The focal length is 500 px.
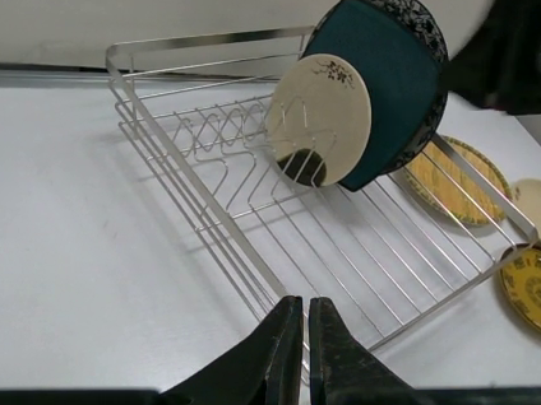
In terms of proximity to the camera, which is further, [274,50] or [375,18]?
[274,50]

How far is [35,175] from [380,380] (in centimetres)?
51.8

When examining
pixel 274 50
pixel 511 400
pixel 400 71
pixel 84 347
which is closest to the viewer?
pixel 511 400

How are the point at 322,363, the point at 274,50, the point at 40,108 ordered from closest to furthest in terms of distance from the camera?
the point at 322,363 → the point at 40,108 → the point at 274,50

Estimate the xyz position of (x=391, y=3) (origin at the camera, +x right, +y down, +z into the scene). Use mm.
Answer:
(133, -218, 557)

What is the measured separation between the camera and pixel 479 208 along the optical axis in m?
0.636

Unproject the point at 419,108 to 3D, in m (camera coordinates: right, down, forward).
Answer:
(0.158, -0.099, 0.526)

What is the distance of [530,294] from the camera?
0.591 m

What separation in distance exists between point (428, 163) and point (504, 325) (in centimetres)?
26.0

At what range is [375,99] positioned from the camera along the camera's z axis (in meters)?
0.561

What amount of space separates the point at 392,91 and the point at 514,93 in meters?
0.216

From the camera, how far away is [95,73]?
26.17 inches

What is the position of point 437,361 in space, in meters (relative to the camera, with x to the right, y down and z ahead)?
(0.174, 0.165, 0.493)

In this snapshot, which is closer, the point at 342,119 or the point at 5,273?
the point at 5,273

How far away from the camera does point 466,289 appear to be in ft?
1.751

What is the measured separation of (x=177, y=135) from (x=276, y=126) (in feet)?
0.390

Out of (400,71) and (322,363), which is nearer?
(322,363)

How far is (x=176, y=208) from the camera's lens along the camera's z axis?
0.546 meters

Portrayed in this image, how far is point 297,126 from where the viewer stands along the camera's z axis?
1.970 ft

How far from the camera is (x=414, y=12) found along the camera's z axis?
0.539 meters

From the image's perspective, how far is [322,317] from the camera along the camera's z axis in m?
0.120

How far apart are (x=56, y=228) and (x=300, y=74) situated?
12.16 inches

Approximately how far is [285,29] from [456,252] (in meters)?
0.360
